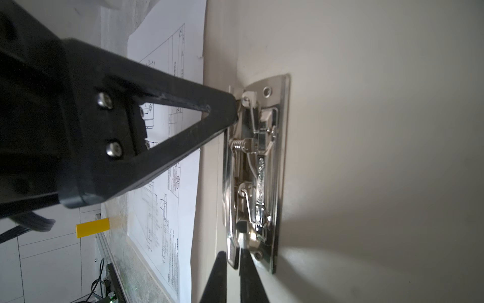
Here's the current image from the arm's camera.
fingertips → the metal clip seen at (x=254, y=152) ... 56 mm
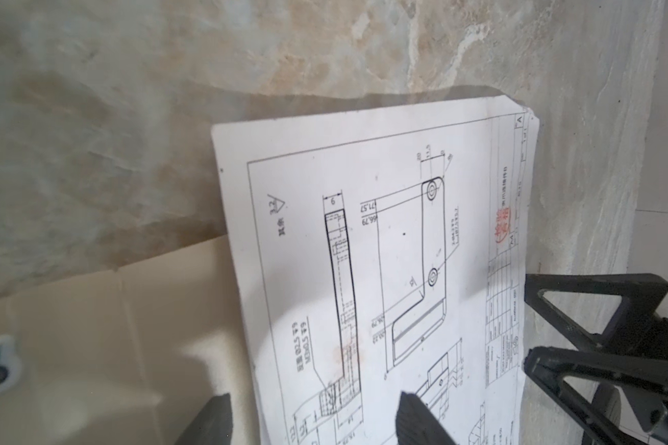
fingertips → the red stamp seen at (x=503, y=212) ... 175 mm
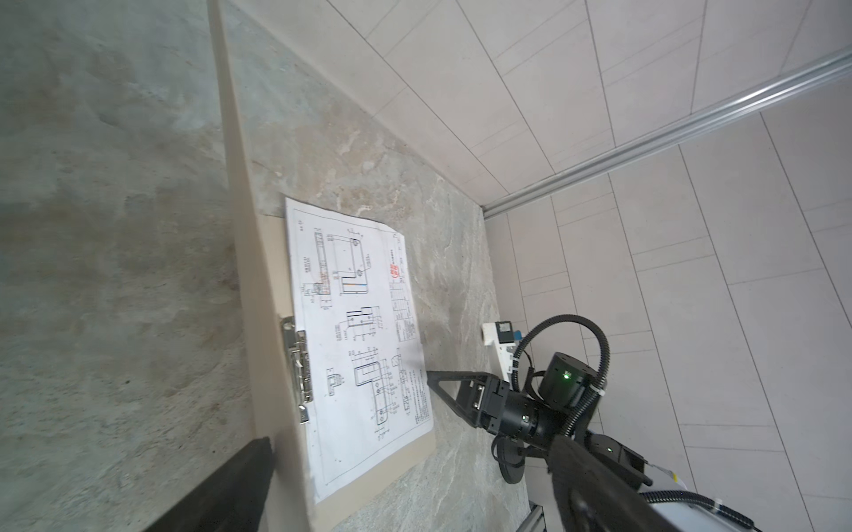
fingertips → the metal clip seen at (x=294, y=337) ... 244 mm
